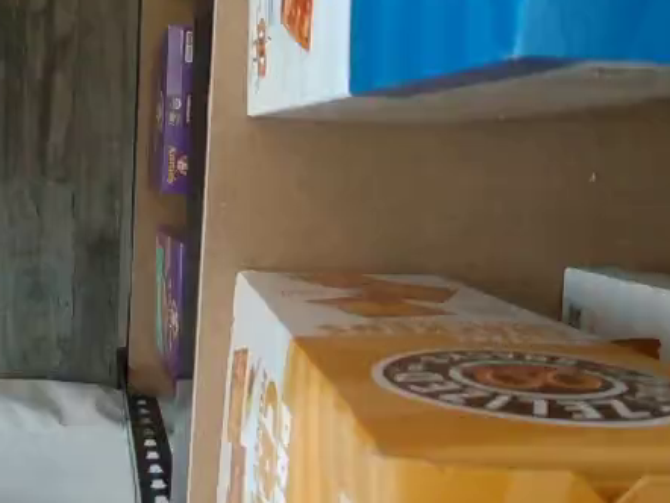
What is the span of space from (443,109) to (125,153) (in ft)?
2.701

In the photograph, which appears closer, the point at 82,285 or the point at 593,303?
the point at 593,303

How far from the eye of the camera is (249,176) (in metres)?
0.317

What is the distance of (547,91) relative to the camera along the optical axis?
172mm

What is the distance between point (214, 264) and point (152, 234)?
26.23 inches

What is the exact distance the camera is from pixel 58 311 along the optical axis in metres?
1.014

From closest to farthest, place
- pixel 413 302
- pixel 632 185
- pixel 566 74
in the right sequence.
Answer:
1. pixel 566 74
2. pixel 413 302
3. pixel 632 185

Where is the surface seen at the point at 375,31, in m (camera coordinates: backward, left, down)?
(-0.170, -0.007, -0.041)

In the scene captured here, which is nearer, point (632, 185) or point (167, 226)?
point (632, 185)

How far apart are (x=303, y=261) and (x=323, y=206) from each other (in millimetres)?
21

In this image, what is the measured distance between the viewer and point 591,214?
1.157ft

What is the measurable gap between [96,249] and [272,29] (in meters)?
0.794

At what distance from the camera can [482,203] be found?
0.340m

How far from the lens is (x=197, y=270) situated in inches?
13.28

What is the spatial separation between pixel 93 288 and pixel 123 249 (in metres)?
0.056

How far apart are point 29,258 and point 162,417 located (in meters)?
0.238

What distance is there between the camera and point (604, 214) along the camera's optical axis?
354 mm

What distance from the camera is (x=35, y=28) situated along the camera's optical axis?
97.8 centimetres

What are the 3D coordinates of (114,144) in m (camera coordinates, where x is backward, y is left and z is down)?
(-1.012, 0.246, -0.119)

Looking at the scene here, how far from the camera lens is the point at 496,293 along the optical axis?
34.6 cm

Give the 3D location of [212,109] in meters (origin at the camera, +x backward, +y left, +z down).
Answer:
(-0.313, 0.042, -0.049)

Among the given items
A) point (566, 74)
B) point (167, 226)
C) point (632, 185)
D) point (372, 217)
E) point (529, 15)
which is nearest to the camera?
point (529, 15)

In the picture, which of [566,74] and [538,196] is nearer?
[566,74]
